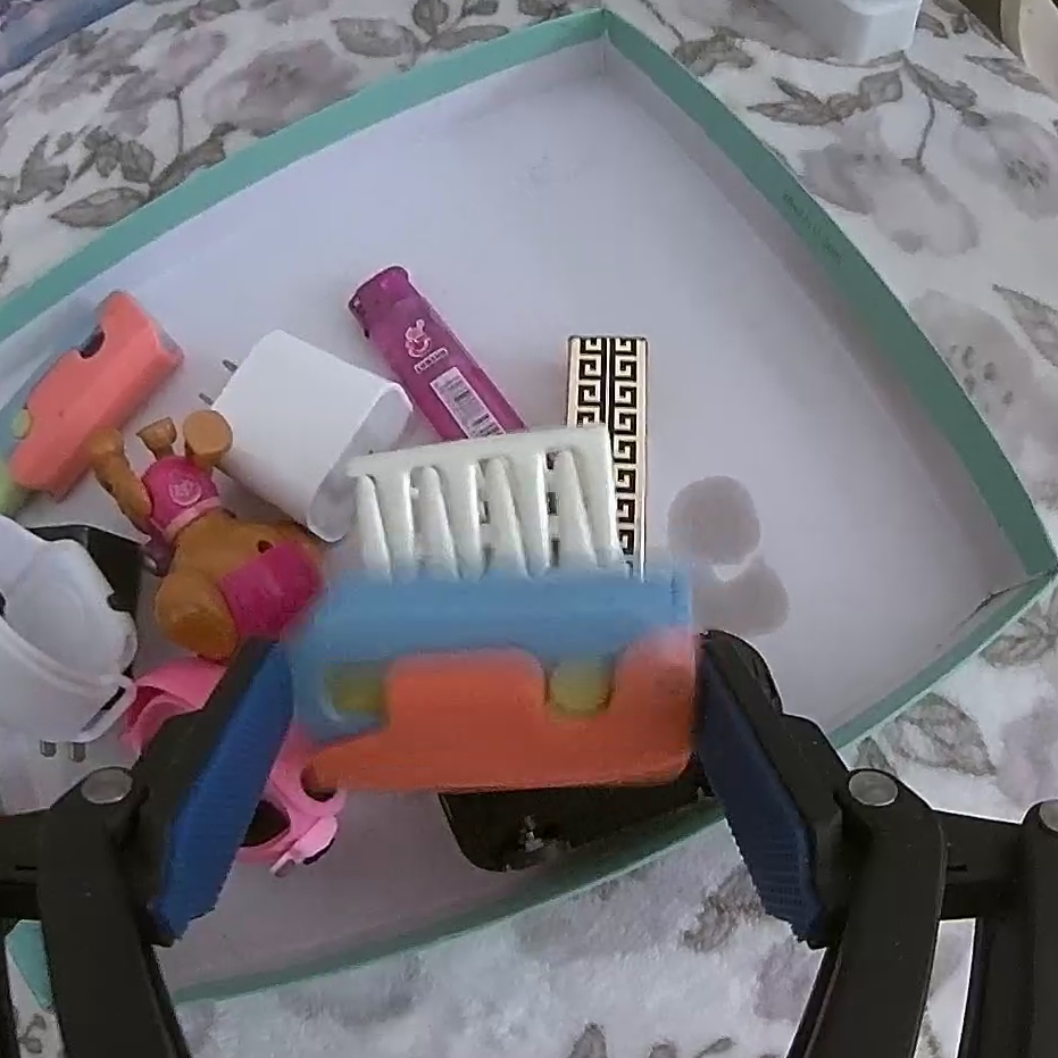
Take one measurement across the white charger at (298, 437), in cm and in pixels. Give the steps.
Actual size ≈ 4.0 cm
Opposite edges: (262, 498), (344, 361)
Size in pixels = sqrt((344 - 262)^2 + (498 - 361)^2) = 160 px
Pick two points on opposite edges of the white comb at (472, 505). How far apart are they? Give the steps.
Actual size ≈ 4.9 cm
Opposite edges: (354, 513), (613, 496)
Size in pixels = sqrt((613 - 354)^2 + (513 - 496)^2) = 260 px
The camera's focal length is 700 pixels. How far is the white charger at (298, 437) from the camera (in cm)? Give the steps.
Depth = focal length * actual size / size in pixels = 700 * 4.0 / 160 = 17.5 cm
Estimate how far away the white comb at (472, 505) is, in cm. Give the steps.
Depth = focal length * actual size / size in pixels = 700 * 4.9 / 260 = 13.2 cm
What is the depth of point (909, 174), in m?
0.201
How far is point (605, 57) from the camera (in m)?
0.222
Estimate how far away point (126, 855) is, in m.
0.064
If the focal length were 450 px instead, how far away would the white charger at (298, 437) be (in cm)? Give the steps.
Depth = focal length * actual size / size in pixels = 450 * 4.0 / 160 = 11.2 cm
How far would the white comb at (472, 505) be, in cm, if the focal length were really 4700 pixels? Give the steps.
Depth = focal length * actual size / size in pixels = 4700 * 4.9 / 260 = 88.6 cm
